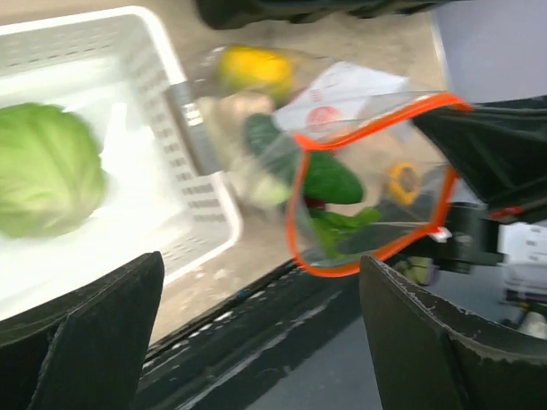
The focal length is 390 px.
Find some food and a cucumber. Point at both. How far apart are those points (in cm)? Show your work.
Food: at (28, 177), depth ≈ 25.4 cm
Cucumber: at (333, 186), depth ≈ 36.0 cm
Gap in the image plane ≈ 21.7 cm
Depth gap = 36.0 - 25.4 = 10.6 cm
Total distance = √(gap in the image plane² + depth gap²) = √(21.7² + 10.6²) = 24.2 cm
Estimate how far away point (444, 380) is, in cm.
7.3
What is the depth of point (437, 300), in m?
0.10
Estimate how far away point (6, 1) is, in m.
0.32
